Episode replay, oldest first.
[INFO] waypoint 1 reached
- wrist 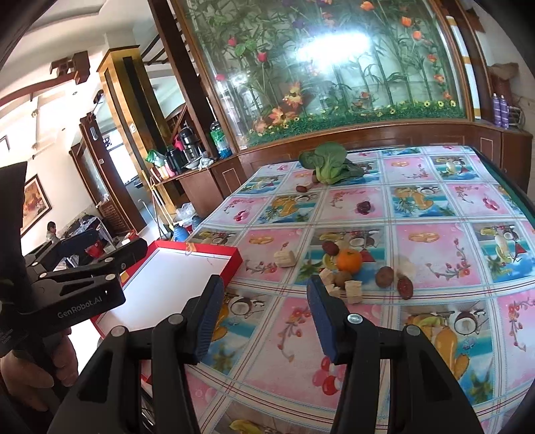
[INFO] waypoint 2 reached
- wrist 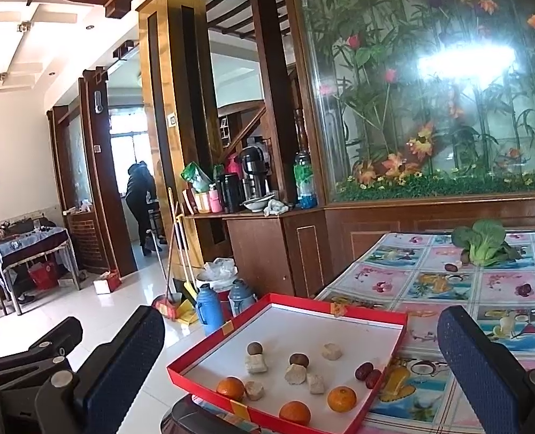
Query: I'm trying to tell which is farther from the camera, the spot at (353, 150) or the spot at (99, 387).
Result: The spot at (353, 150).
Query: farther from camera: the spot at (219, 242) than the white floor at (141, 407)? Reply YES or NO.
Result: YES.
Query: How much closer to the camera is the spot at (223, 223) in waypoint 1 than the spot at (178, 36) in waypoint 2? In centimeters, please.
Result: 157.0 centimeters.
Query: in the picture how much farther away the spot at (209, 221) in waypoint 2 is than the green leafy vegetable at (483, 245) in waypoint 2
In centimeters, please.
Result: About 171.1 centimeters.
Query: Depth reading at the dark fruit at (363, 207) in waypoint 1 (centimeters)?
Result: About 32.2 centimeters.
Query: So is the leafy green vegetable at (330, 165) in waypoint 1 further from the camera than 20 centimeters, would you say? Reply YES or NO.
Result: YES.
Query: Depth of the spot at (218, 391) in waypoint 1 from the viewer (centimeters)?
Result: About 15.7 centimeters.
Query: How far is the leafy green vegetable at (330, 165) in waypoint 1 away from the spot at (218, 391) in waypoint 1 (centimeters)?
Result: About 45.9 centimeters.
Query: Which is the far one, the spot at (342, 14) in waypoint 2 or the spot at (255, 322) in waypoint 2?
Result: The spot at (342, 14) in waypoint 2.
